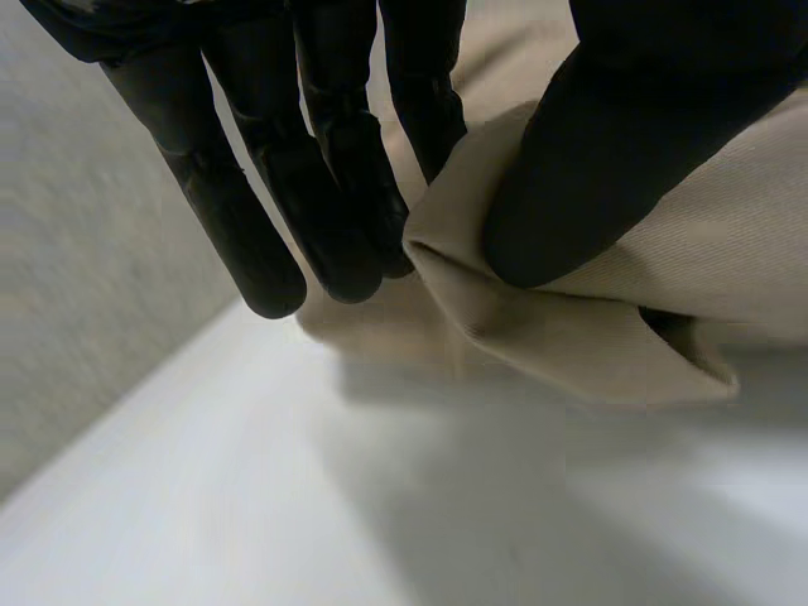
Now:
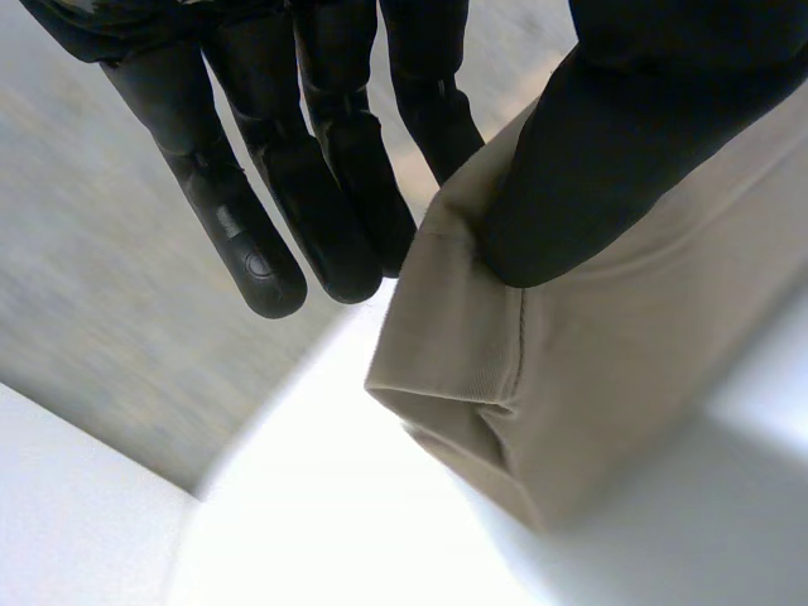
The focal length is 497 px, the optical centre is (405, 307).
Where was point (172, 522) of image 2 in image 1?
out of view
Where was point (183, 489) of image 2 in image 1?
out of view
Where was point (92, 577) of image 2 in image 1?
out of view
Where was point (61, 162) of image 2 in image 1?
out of view
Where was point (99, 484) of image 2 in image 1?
out of view
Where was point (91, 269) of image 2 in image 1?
out of view
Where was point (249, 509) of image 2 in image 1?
out of view
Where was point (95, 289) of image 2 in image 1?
out of view
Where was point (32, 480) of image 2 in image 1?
out of view
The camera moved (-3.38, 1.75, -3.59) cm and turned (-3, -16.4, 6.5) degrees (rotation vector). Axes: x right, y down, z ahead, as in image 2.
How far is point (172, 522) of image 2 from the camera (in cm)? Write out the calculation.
In image 1: out of view, so can't triangulate
Depth by eye ≈ 58.9 cm
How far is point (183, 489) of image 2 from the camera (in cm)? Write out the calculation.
In image 1: out of view, so can't triangulate
Depth by eye ≈ 66.2 cm
